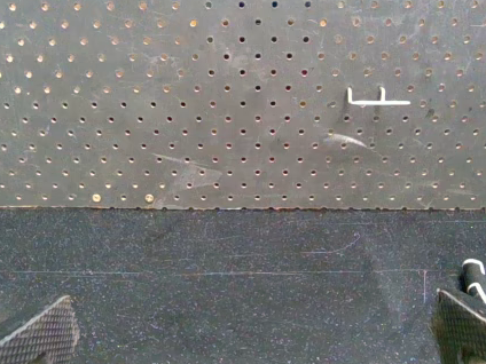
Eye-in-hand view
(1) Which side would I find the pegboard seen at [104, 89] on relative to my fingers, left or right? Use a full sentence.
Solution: Relative to the gripper, the pegboard seen at [104, 89] is on the left.
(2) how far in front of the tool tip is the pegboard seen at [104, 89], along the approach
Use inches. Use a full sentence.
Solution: The approach-axis offset between the TCP and the pegboard seen at [104, 89] is 9.6 inches.
